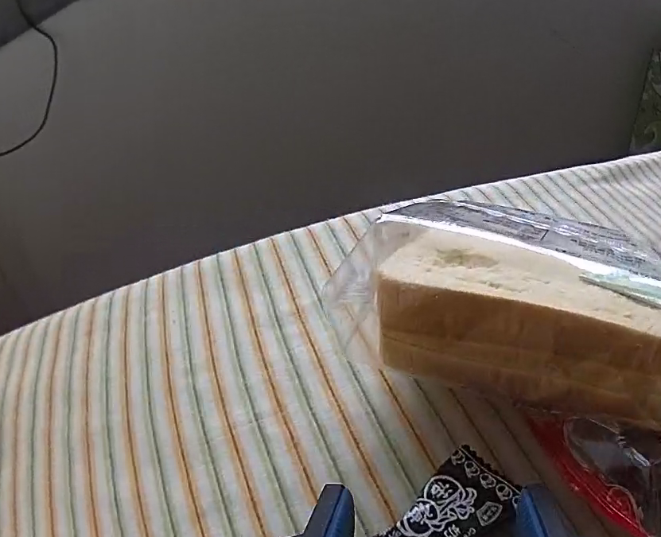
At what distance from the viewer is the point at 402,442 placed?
14.8 cm

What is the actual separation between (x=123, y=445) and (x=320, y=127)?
1.706ft

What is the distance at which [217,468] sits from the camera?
14.8cm

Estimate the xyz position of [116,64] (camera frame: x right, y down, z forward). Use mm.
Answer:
(-253, -242, 492)

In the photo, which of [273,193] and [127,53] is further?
[273,193]

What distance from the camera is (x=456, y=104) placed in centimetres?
65.1

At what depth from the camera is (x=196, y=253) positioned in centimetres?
65.4

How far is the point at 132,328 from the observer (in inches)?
8.13

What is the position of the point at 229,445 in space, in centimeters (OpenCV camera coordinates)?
(-3.6, 5.7, 15.5)

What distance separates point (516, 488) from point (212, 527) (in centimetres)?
9.4

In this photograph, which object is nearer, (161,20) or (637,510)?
(637,510)

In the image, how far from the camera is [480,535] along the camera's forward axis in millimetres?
114

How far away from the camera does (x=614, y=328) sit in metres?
0.106

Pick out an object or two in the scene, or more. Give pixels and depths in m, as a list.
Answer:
- striped cloth-covered table (142,446): 0.158 m

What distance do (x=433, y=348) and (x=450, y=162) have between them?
61.4 centimetres

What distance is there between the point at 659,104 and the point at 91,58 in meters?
0.859

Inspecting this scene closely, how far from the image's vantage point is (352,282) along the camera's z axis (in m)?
0.143
